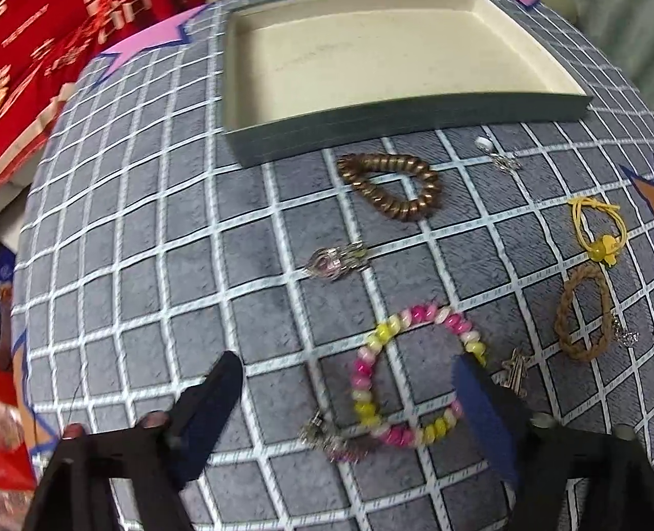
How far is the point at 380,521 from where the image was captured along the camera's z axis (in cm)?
11.9

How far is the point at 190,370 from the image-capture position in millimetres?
154

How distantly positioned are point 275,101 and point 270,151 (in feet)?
0.19

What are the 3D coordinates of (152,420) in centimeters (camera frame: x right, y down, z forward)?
(-4.8, 4.1, 6.9)

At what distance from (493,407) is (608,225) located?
19.3 centimetres

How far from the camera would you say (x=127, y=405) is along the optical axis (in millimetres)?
149

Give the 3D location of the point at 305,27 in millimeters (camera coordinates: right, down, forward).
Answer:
(-26, -240, 254)

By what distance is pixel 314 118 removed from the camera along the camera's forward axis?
16.6 cm

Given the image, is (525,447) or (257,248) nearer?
(525,447)

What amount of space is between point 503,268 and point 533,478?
0.435 ft

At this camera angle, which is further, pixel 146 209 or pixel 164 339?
pixel 146 209

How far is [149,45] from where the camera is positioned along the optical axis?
0.973ft

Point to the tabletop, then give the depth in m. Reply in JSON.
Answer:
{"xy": [164, 254], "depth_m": 0.180}

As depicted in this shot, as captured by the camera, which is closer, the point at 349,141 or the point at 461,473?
the point at 461,473

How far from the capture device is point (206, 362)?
15.5 cm

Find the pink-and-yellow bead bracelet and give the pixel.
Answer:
[413, 377]

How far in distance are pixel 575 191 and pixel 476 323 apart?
132 millimetres

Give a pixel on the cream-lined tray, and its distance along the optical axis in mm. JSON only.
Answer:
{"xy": [395, 123], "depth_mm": 183}

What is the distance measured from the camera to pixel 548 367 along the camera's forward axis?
137 mm

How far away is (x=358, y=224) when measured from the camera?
0.17m
